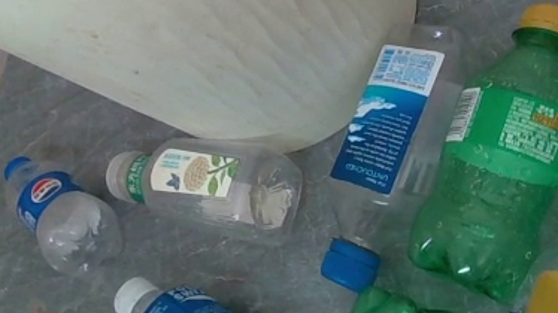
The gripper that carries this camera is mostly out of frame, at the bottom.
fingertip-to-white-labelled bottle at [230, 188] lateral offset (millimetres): left: 3
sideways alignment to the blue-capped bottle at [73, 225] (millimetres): left: 123
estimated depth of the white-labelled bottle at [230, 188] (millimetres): 364
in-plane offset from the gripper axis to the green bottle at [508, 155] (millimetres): right: 134, down: 86
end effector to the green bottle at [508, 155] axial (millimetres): 172
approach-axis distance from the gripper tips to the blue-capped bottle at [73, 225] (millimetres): 284
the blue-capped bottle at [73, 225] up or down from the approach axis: down
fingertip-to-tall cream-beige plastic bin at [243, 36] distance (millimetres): 212
